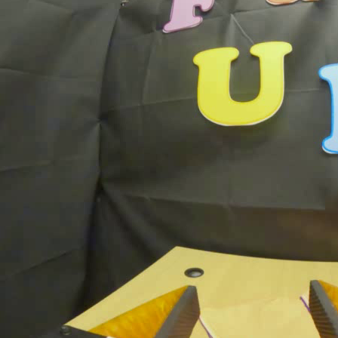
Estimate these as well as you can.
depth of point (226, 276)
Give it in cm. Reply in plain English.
Relative to the camera, point (226, 276) sits at a depth of 60.9 centimeters.
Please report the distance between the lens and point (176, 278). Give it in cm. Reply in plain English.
Looking through the camera, point (176, 278) is about 64.0 centimeters away.
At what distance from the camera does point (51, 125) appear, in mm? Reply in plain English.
The camera sees point (51, 125) at a depth of 976 millimeters.
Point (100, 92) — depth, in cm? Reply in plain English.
Point (100, 92) sits 120.1 centimeters from the camera.
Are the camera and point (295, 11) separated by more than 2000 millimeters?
No
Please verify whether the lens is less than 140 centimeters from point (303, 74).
Yes
